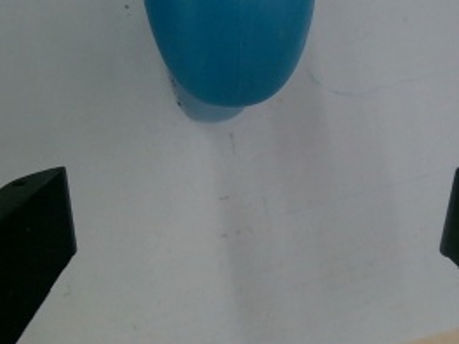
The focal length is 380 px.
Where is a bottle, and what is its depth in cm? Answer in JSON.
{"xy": [228, 28], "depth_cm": 10.5}
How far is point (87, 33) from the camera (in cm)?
25.4
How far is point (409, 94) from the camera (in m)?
0.275
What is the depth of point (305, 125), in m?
0.270
